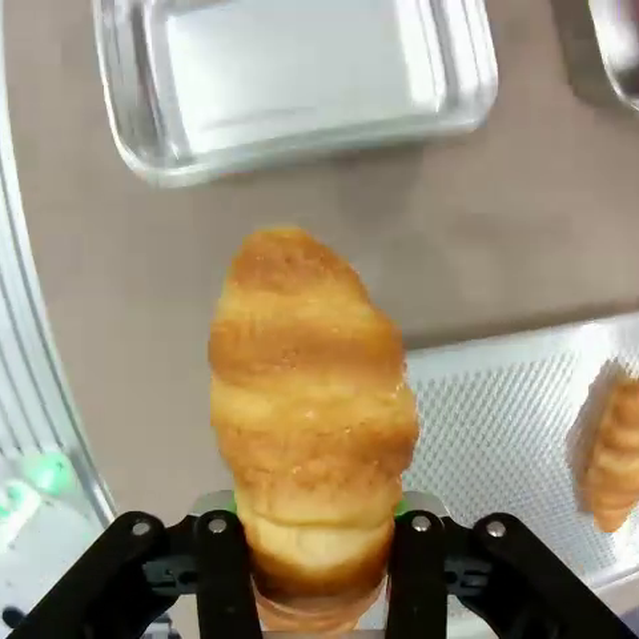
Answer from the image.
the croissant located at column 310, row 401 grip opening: 1.7 in
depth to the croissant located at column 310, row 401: 3.7 in
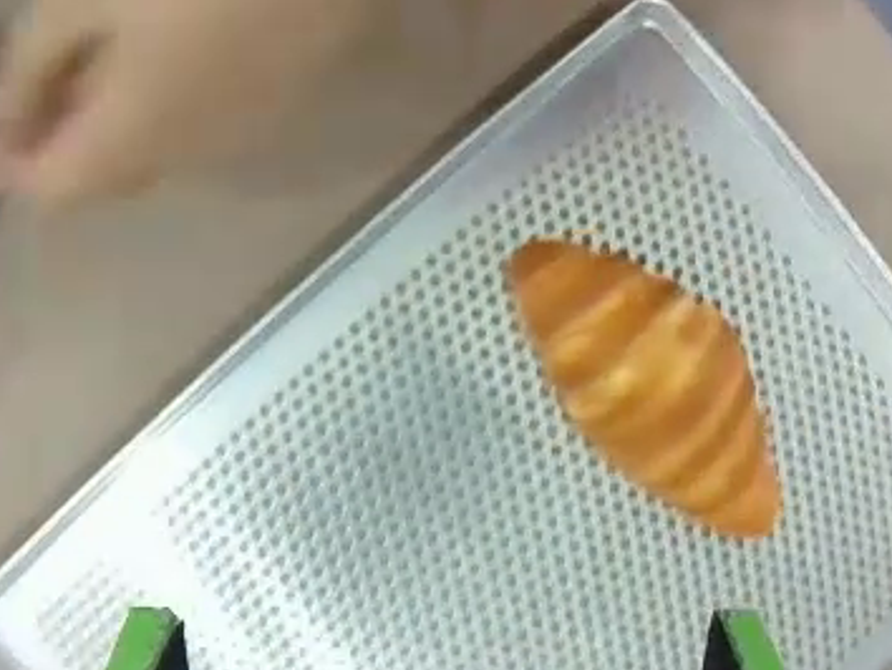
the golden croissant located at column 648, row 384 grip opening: 2.8 in
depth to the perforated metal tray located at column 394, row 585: 14.5 in
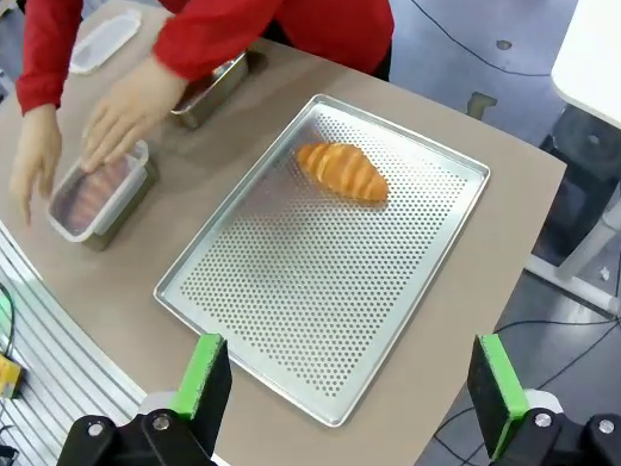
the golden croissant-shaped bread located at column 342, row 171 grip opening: 2.8 in
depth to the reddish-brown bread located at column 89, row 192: 23.7 in
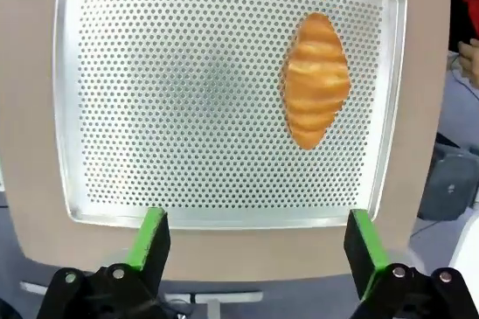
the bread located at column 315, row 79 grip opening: 2.8 in
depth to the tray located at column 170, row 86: 13.1 in
